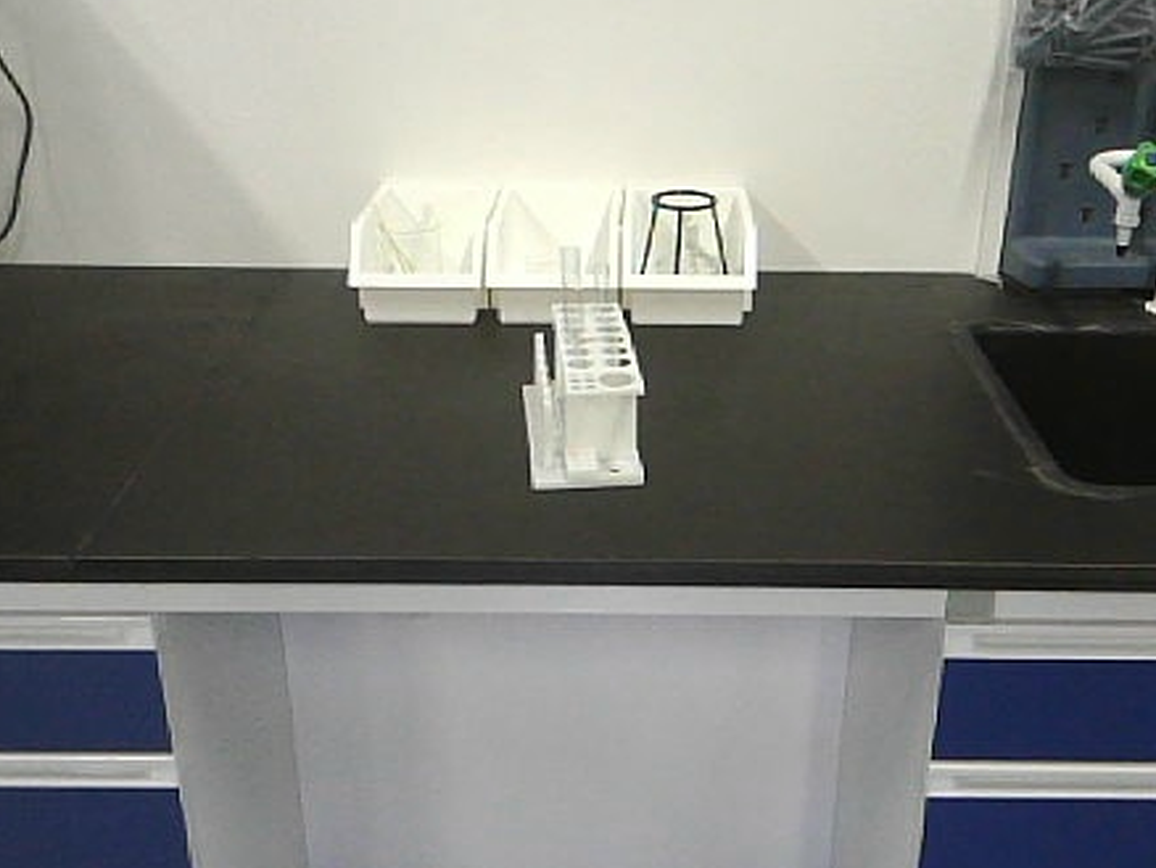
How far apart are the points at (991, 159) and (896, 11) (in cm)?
21.9
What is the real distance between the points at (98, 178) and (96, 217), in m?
0.058
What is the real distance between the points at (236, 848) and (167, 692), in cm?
25.9
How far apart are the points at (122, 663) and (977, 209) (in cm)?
115.4
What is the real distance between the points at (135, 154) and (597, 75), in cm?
60.7
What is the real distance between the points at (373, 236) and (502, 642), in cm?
51.3
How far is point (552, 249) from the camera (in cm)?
168.0
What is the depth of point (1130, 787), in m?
1.172
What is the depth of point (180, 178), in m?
1.690
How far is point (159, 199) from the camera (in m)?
1.715
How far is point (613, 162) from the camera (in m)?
1.642
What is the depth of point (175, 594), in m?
1.094
